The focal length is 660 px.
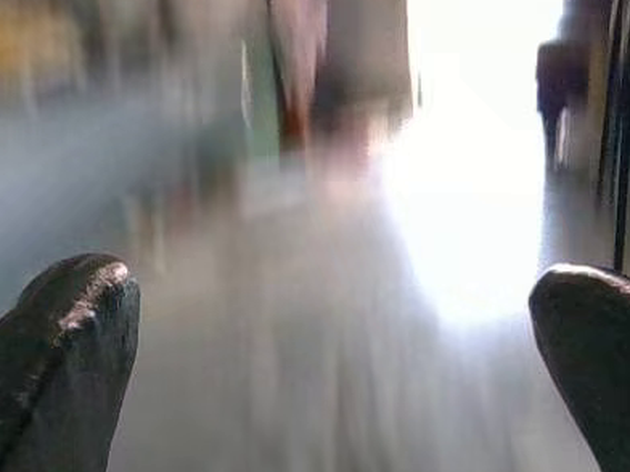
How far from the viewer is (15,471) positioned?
5.9 centimetres

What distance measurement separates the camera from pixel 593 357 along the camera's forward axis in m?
0.086

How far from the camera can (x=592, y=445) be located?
0.287 ft

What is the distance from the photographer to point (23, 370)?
6.5cm

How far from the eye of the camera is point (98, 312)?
8.2 centimetres

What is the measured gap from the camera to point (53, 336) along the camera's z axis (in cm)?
7.1

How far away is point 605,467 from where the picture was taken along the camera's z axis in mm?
84

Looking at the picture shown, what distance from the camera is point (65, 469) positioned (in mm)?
70
